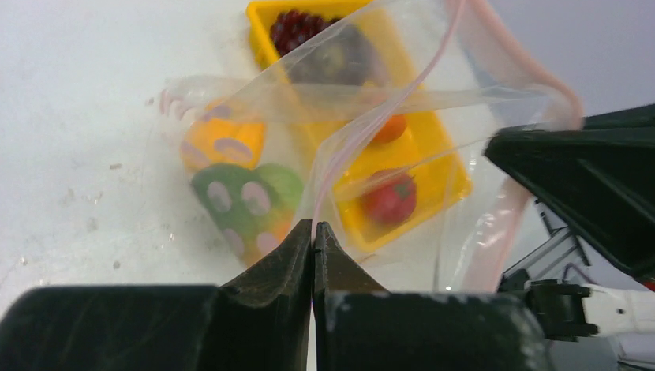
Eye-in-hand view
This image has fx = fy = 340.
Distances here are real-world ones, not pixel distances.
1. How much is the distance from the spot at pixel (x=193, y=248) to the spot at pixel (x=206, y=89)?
8.3 inches
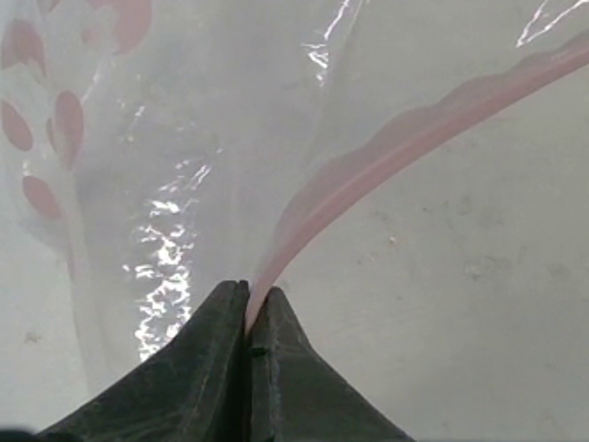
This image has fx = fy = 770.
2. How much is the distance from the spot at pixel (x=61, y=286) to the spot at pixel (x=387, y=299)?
6.8 inches
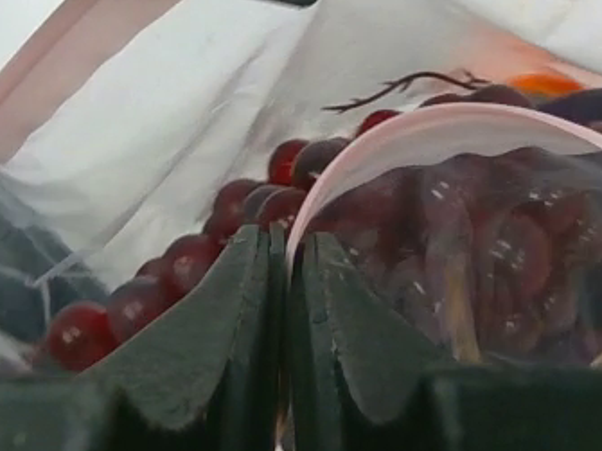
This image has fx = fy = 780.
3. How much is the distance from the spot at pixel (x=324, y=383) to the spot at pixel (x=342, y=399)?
0.3 inches
